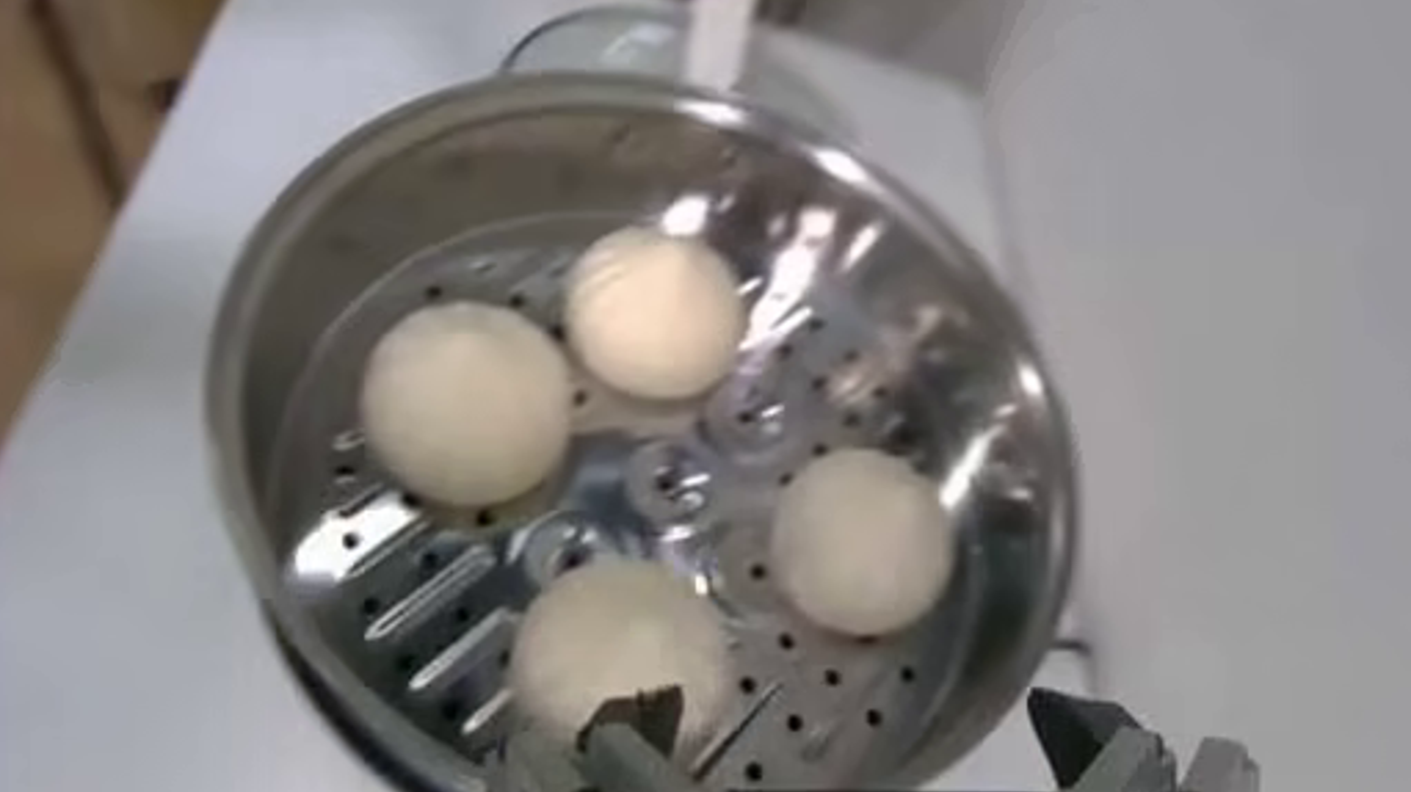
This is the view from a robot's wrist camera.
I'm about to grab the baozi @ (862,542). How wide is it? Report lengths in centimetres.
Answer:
Approximately 7.3 cm.
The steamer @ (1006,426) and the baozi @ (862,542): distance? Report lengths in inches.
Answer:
Around 3.2 in.
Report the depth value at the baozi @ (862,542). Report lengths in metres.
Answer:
The depth is 0.353 m.
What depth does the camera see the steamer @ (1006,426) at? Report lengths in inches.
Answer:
14.9 in from the camera.
